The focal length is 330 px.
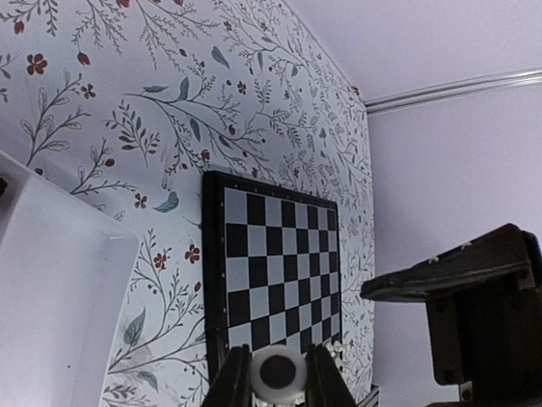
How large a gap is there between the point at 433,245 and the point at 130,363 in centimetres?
67.8

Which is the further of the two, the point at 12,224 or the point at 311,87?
the point at 311,87

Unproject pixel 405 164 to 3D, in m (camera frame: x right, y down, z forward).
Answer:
(0.338, -0.097, 0.777)

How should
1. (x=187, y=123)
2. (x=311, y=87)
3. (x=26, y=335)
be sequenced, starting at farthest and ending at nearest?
1. (x=311, y=87)
2. (x=187, y=123)
3. (x=26, y=335)

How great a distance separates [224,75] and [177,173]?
0.134 m

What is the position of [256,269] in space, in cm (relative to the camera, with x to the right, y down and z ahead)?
(-1.5, 6.6, 32.4)

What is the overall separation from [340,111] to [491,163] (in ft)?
1.282

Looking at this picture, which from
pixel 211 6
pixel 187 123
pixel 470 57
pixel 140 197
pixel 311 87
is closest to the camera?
pixel 140 197

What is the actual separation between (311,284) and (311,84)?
1.075ft

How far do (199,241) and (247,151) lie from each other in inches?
4.84

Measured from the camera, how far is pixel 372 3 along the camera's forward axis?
1.686 ft

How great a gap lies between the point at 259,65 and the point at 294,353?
1.276ft

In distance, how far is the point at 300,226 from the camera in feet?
1.339

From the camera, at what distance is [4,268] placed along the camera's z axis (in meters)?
0.146

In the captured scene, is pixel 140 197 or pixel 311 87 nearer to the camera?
pixel 140 197

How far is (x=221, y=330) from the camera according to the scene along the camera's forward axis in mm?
273

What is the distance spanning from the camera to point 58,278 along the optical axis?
17.6 cm

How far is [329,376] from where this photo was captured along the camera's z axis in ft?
0.237

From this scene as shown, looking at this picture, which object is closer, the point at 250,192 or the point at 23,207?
the point at 23,207

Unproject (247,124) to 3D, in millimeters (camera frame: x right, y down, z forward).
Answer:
(-27, -89, 367)

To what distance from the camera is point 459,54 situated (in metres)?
0.615

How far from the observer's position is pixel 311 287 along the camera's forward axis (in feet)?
1.367

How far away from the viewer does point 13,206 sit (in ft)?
0.508
